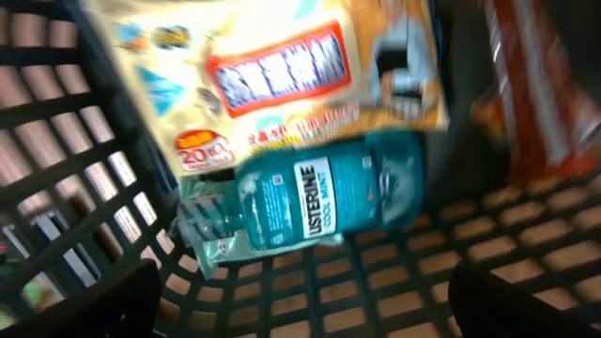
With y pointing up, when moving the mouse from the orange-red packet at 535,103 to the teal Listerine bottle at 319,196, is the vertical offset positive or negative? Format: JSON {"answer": "negative"}
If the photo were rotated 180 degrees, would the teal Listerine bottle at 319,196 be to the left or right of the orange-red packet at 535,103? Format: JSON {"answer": "right"}
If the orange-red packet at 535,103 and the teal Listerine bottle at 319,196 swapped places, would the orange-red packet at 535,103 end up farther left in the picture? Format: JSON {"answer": "yes"}
